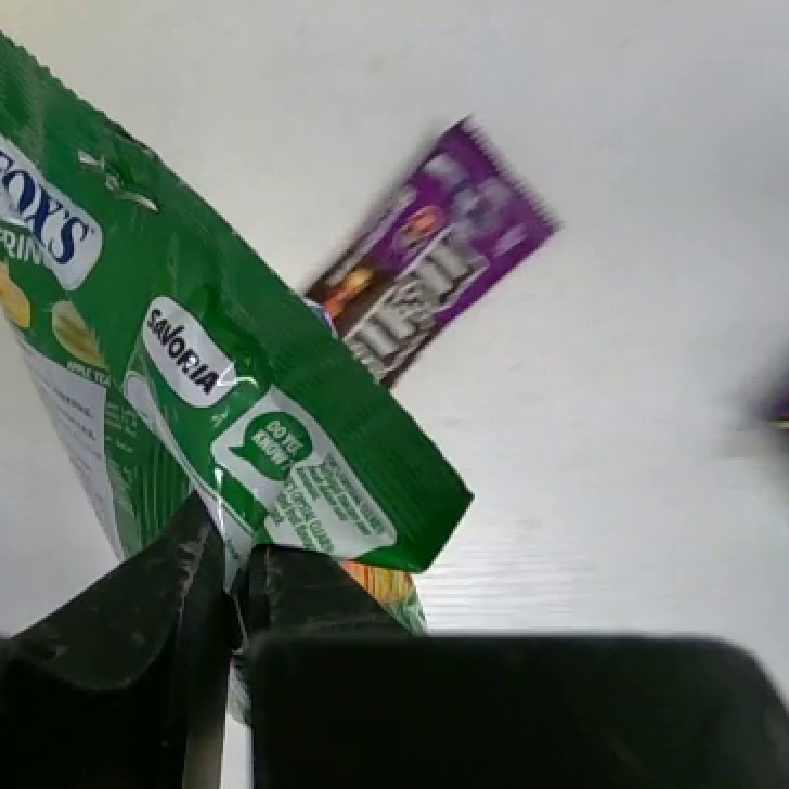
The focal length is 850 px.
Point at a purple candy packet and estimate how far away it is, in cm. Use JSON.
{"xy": [460, 222], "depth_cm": 34.3}
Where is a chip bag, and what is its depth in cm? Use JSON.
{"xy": [187, 373], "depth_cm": 12.4}
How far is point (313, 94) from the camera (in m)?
0.346
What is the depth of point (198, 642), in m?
0.088
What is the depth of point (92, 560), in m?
0.338
